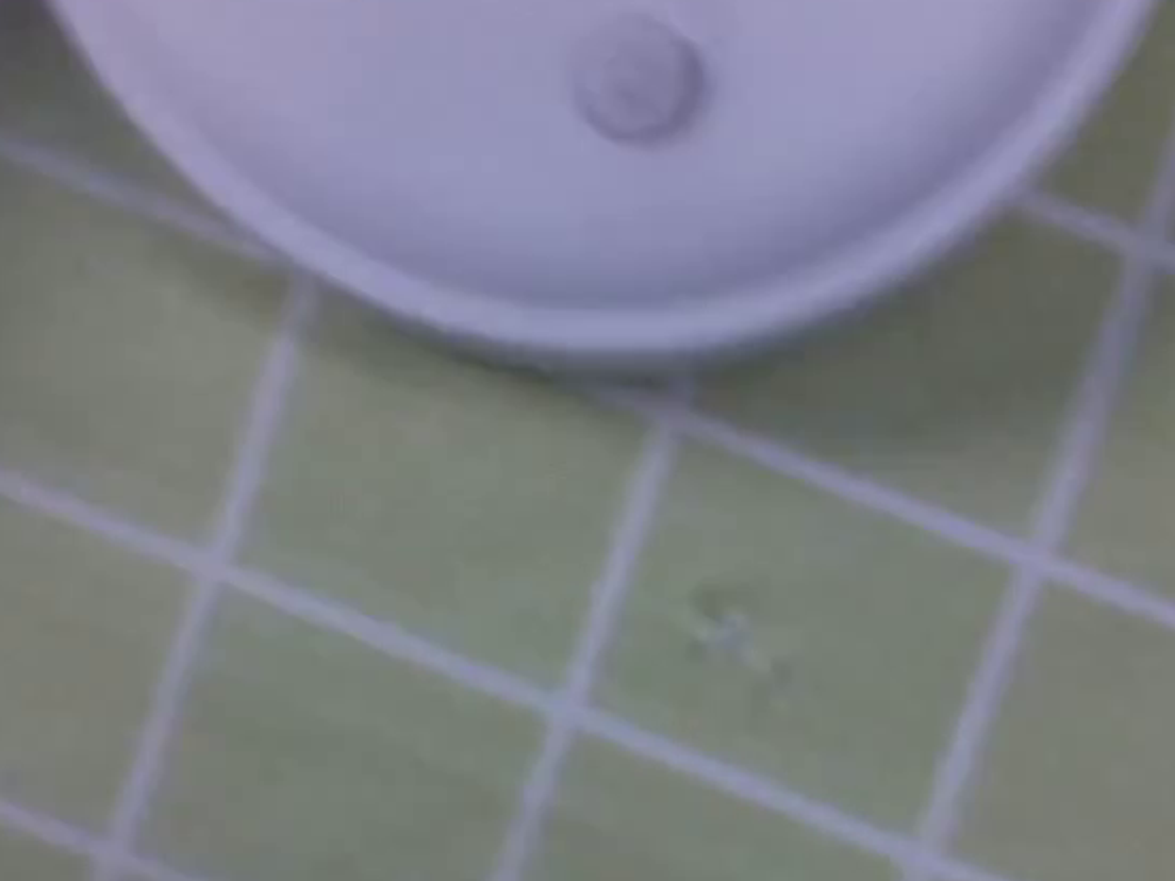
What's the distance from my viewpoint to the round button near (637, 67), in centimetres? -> 20.7
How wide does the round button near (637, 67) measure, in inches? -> 0.6
